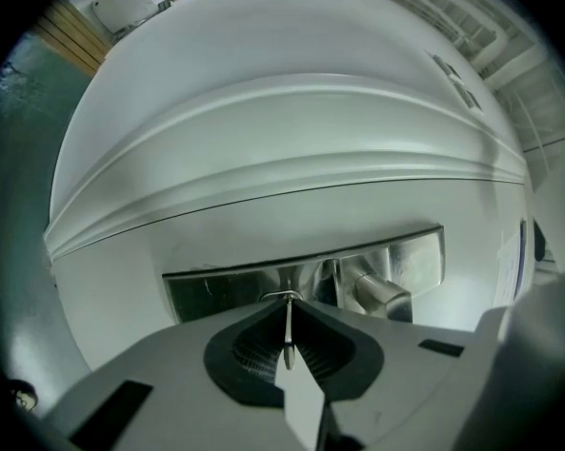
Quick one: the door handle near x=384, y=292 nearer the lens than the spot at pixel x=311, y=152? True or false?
true
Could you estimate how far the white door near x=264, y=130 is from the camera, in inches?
4.6
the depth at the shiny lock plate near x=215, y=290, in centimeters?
11.6
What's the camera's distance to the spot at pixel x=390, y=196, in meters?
0.129
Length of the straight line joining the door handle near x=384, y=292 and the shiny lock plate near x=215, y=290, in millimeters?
133
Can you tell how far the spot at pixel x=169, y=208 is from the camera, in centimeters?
12.7
